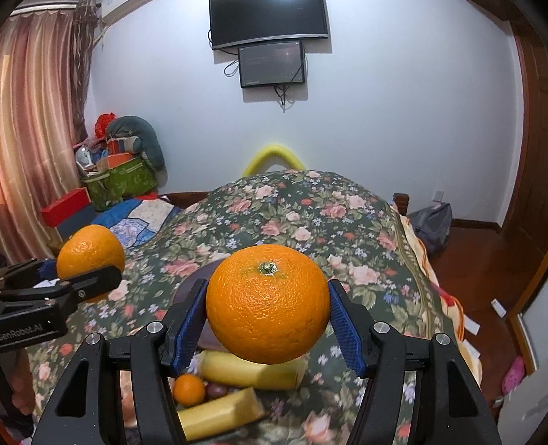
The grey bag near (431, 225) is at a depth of 1.13 metres.
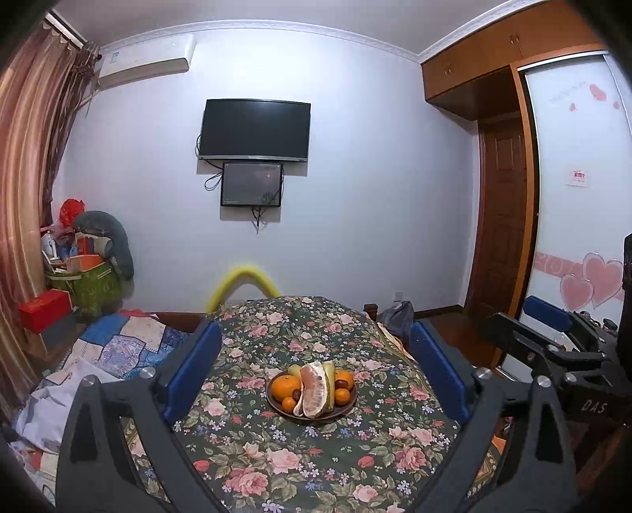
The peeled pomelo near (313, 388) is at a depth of 0.41 metres.
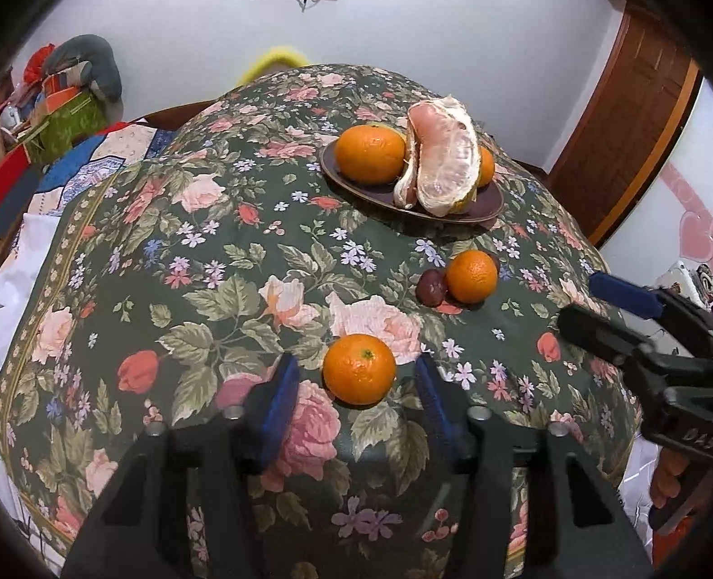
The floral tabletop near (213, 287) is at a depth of 0.14 metres.
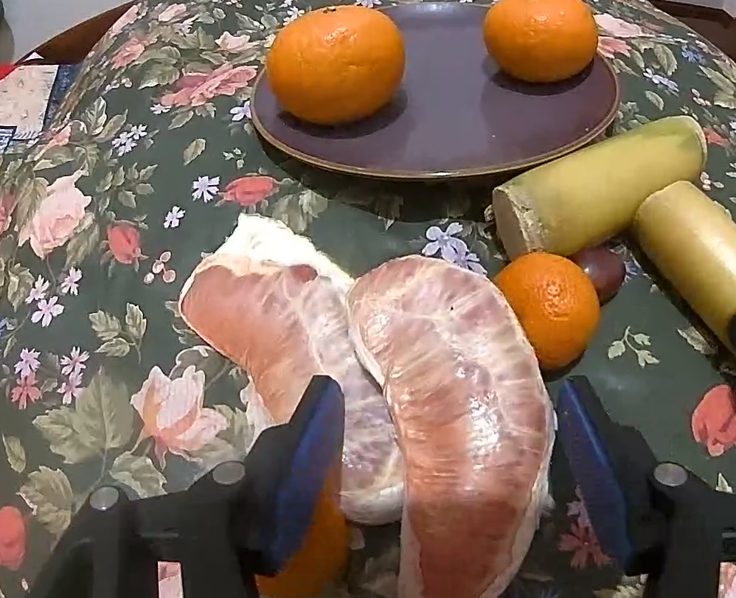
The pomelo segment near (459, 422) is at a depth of 0.11 metres.
